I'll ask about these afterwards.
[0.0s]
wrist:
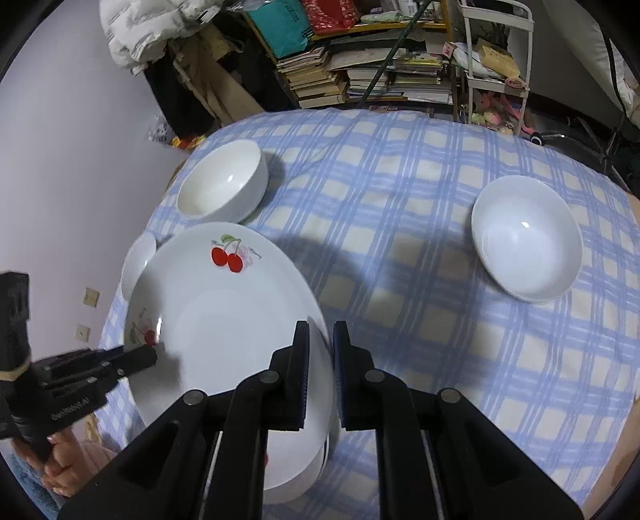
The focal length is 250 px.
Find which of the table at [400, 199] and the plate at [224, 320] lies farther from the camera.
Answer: It would be the table.
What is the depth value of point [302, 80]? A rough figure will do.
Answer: About 31 in.
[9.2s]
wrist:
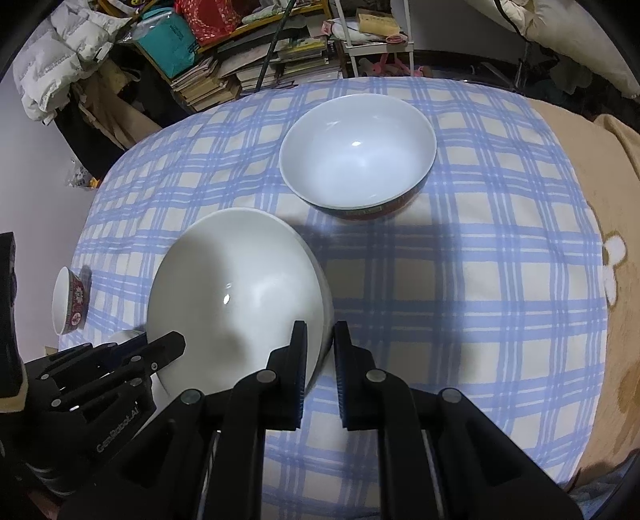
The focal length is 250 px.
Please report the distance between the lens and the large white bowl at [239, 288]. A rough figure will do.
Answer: That's 7 in.
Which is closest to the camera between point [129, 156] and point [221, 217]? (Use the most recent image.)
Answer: I'd say point [221, 217].
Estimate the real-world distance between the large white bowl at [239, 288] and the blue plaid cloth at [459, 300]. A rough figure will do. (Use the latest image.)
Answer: Somewhere around 6 in.
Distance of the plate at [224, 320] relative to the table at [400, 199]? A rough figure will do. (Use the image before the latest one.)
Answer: Looks like 8 in.
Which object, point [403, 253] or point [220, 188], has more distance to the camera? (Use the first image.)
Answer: My answer is point [220, 188].
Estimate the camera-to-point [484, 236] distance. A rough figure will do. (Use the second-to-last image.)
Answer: I'd say 8 in.
